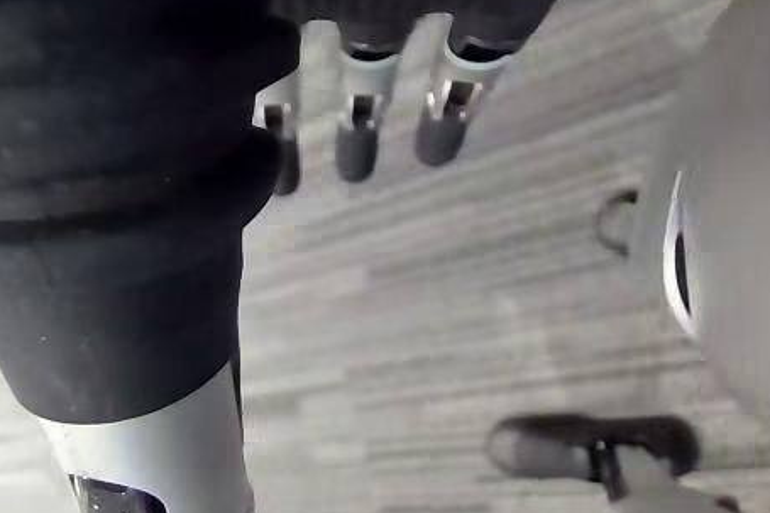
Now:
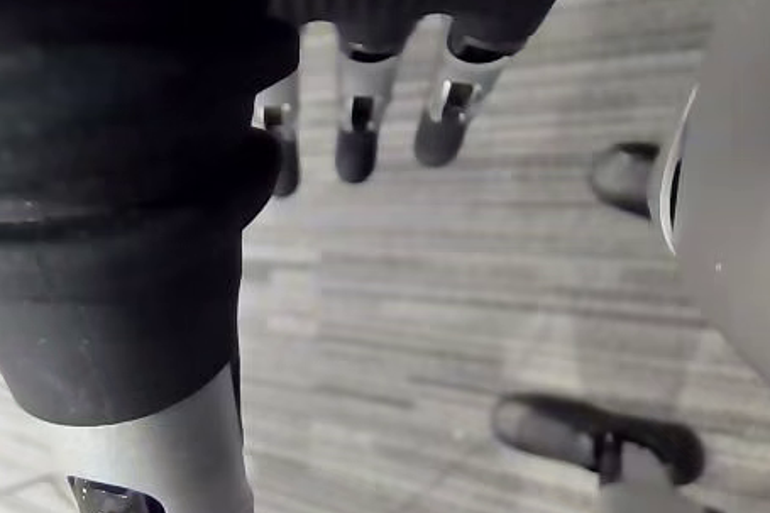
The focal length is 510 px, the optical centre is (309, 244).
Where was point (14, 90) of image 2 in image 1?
on the gripper
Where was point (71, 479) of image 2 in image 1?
on the gripper
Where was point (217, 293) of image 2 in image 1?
on the gripper
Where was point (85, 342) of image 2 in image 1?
on the gripper
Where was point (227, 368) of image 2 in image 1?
on the gripper
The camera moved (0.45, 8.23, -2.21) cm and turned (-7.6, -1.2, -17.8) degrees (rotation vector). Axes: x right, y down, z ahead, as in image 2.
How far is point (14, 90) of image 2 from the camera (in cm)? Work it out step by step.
Match in image 1: it moves with the camera, so can't triangulate
Depth by eye ≈ 4.6 cm
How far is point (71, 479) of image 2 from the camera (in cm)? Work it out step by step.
Match in image 1: it moves with the camera, so can't triangulate
Depth by eye ≈ 7.0 cm
